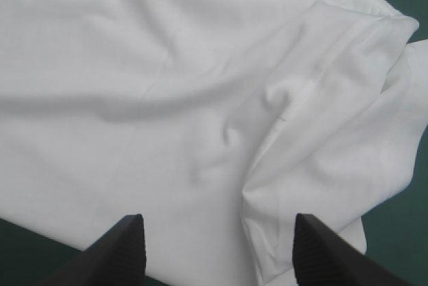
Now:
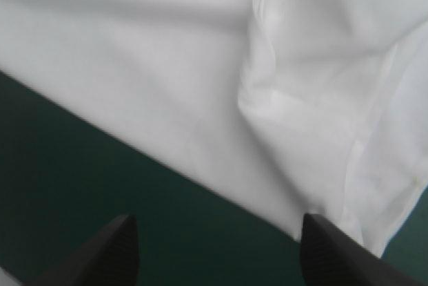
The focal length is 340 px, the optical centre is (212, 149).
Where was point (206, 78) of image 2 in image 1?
[105, 165]
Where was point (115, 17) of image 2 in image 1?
[19, 123]
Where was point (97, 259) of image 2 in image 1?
on the gripper
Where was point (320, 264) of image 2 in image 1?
on the gripper
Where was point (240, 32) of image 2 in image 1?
[128, 122]
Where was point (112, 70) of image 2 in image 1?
[20, 170]
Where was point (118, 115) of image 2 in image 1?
[29, 211]
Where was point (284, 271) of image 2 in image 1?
out of view
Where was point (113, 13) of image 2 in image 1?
[17, 120]
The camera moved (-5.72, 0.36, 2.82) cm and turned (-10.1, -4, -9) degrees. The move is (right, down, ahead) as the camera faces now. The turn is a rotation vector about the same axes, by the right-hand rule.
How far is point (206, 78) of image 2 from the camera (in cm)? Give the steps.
In image 1: (105, 165)
Lens distortion: small
Without the rotation = (105, 165) rotated by (10.1, 4, 9) degrees = (133, 90)
Disparity in x = 133 - 206 = -73 px
Pixels from centre = 133 - 212 = -79 px
Depth = (focal length * move right - pixels from centre * move ahead) / disparity = (340 * (-5.72) - (-79) * 2.82) / (-73) = (-1944.8 - (-222.78)) / (-73) = -1722.02 / (-73) = 23.6 cm
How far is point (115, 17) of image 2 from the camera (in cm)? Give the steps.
In image 1: (19, 123)
Lens distortion: small
Without the rotation = (19, 123) rotated by (10.1, 4, 9) degrees = (54, 35)
Disparity in x = 54 - 115 = -61 px
Pixels from centre = 54 - 212 = -158 px
Depth = (focal length * move right - pixels from centre * move ahead) / disparity = (340 * (-5.72) - (-158) * 2.82) / (-61) = (-1944.8 - (-445.56)) / (-61) = -1499.24 / (-61) = 24.6 cm
